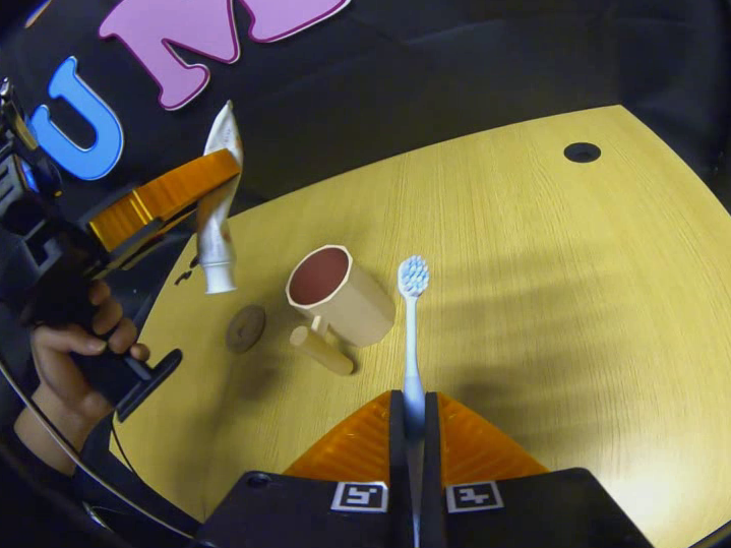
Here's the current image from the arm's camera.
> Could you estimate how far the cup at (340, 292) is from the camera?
11.4 in or so.
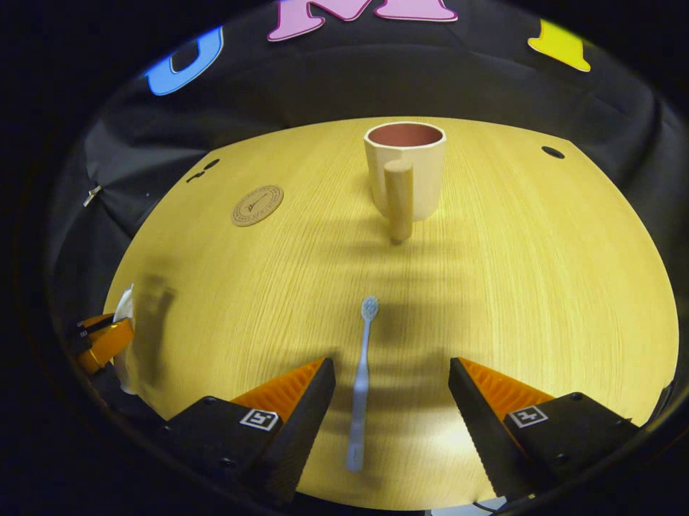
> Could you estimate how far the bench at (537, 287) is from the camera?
6.1 in or so.
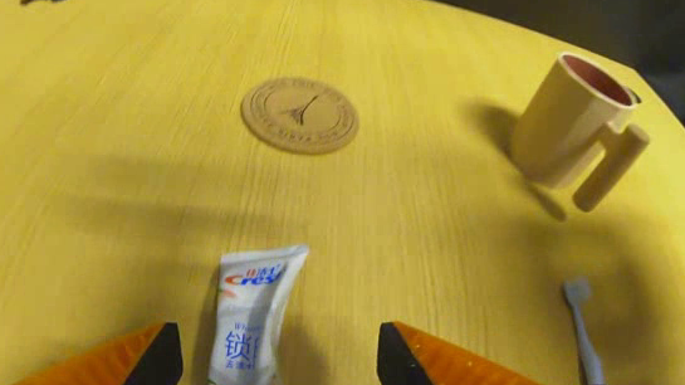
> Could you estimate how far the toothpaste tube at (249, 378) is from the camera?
6.2 in or so.
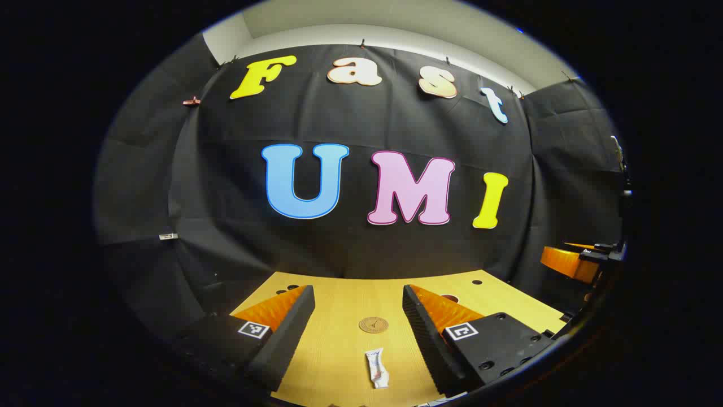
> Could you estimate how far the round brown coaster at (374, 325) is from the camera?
17.4 in or so.
